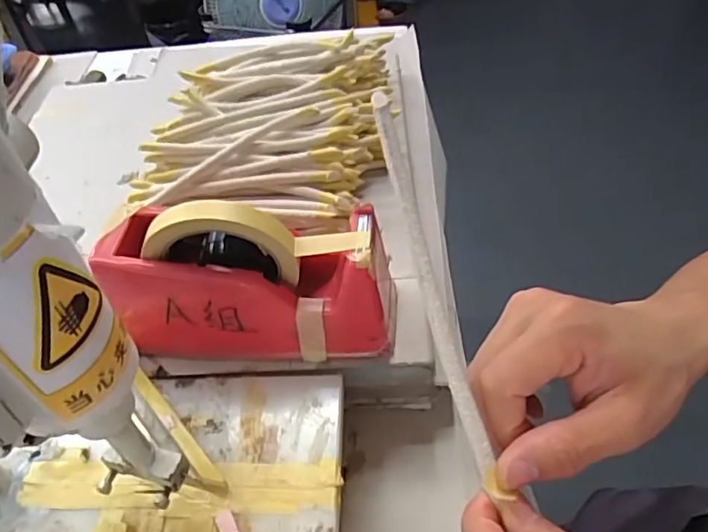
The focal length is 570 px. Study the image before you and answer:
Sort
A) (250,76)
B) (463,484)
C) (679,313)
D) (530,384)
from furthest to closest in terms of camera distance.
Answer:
(250,76) → (463,484) → (679,313) → (530,384)

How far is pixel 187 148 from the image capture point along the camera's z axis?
506mm

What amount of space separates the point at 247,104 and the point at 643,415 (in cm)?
42.9

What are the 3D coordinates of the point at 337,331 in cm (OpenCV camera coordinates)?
(-1.1, 4.5, 39.0)

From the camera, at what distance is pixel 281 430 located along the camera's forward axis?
37.9 centimetres

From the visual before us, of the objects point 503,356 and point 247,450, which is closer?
point 503,356

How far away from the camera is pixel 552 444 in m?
0.25

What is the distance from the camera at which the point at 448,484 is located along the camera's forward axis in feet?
1.35

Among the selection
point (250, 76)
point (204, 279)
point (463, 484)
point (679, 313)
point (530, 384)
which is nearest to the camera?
point (530, 384)

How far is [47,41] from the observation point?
241.1 centimetres

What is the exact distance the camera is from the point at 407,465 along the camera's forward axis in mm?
424

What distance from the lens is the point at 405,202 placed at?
28.4cm

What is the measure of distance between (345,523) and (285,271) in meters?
0.18

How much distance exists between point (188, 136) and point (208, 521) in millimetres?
345

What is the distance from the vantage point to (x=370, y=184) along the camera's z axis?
0.54m

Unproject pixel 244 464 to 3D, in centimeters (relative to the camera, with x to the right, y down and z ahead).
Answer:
(-7.1, 12.9, 36.7)

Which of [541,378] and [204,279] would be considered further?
[204,279]

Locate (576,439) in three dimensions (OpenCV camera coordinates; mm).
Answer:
(97, 75, 251)

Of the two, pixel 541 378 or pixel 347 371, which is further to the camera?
pixel 347 371

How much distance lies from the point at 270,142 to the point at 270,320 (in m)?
0.19

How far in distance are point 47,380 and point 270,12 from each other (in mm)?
1629

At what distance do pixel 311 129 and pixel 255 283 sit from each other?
19.7 cm

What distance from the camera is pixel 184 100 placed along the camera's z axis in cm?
55.3
